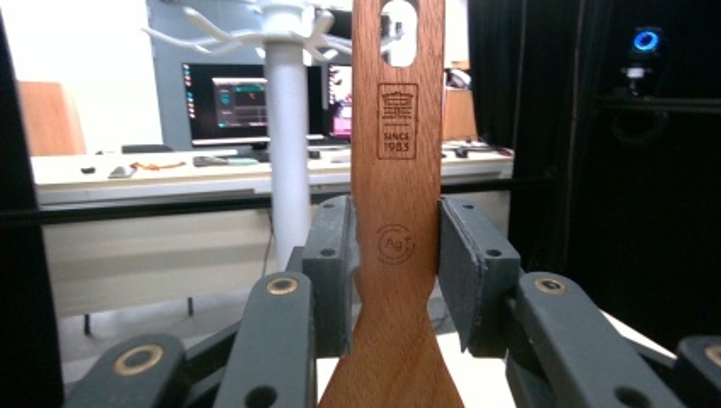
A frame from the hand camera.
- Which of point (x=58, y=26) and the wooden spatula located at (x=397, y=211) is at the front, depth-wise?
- The wooden spatula located at (x=397, y=211)
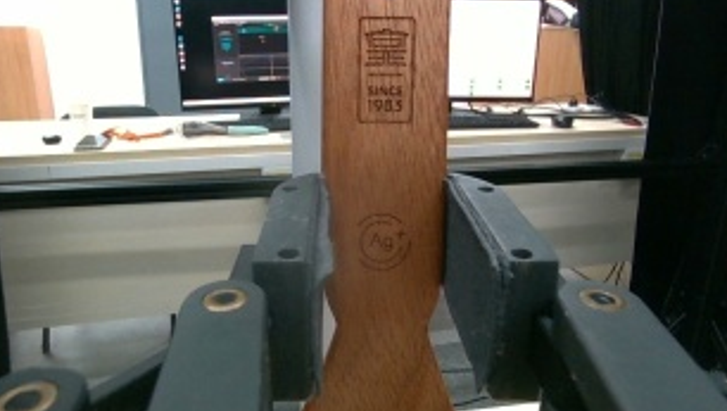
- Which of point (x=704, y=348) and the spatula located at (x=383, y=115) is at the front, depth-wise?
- The spatula located at (x=383, y=115)
